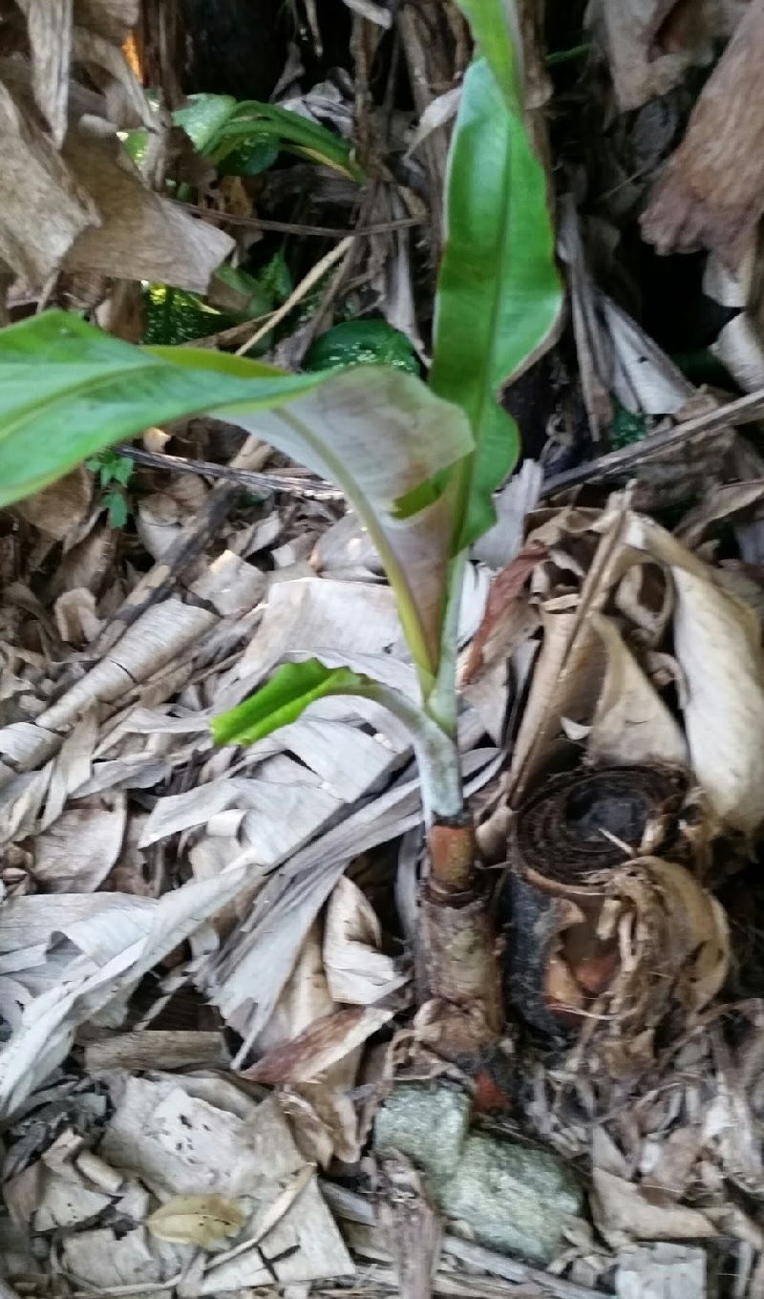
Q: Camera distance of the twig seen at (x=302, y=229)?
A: It's about 43.6 inches away.
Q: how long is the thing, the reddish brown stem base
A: Estimated 5.9 inches.
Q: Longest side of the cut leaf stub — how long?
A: It's 7.5 inches long.
